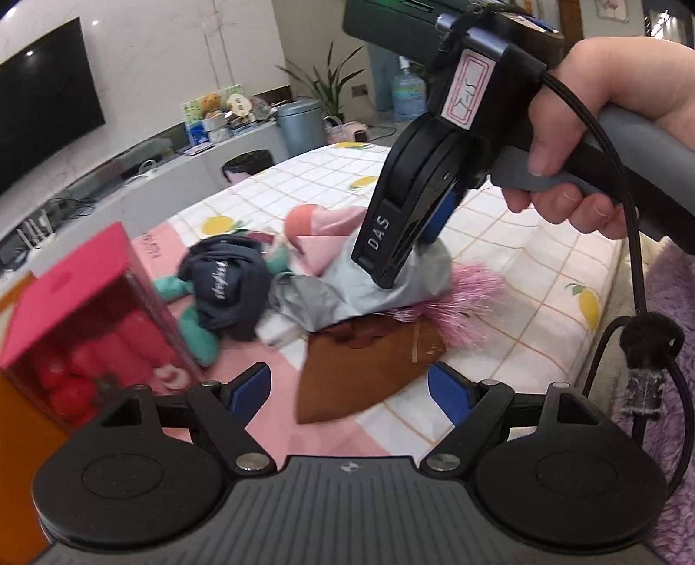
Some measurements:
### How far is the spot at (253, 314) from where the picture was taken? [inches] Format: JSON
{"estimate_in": 9.2}

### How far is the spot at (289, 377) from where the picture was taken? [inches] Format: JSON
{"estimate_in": 8.2}

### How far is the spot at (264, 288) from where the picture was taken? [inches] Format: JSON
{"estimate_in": 9.4}

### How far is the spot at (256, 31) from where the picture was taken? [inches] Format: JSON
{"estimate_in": 55.5}

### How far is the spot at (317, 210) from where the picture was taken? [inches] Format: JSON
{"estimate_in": 10.7}

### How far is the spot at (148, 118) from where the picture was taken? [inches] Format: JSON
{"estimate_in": 51.0}

